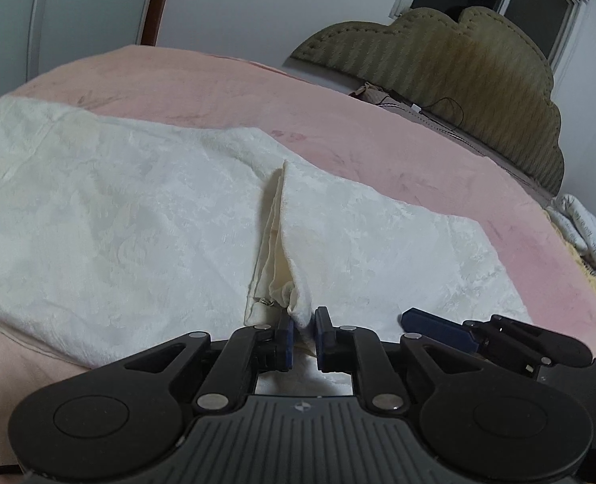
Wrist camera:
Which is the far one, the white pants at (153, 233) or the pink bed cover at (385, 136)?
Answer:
That's the pink bed cover.
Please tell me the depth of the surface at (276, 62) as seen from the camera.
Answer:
The depth is 132 cm.
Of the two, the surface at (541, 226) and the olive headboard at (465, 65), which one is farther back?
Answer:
That's the olive headboard at (465, 65).
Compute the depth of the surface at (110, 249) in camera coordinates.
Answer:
That's 15 cm.
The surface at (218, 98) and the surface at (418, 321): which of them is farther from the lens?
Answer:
Farther: the surface at (218, 98)
